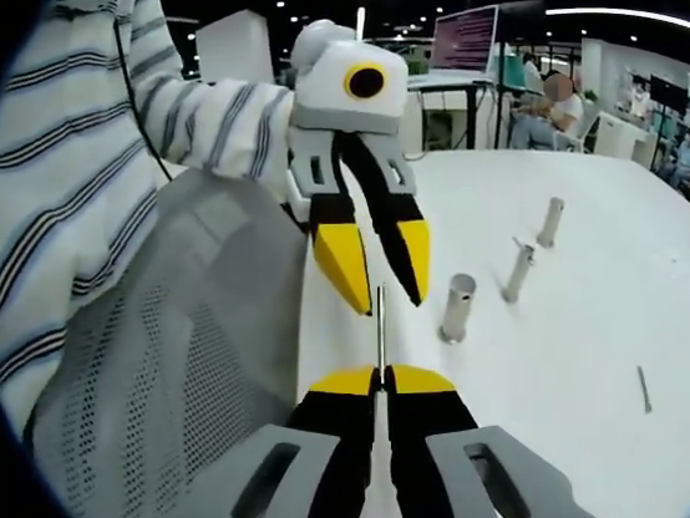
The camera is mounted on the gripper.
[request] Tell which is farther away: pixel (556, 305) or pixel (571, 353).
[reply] pixel (556, 305)
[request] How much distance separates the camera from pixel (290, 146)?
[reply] around 6.2 inches
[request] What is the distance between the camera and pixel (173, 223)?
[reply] around 7.7 inches
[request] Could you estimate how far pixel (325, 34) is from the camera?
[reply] around 5.0 inches
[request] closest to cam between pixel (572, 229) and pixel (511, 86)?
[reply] pixel (572, 229)
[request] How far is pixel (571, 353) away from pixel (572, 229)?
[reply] around 8.7 inches
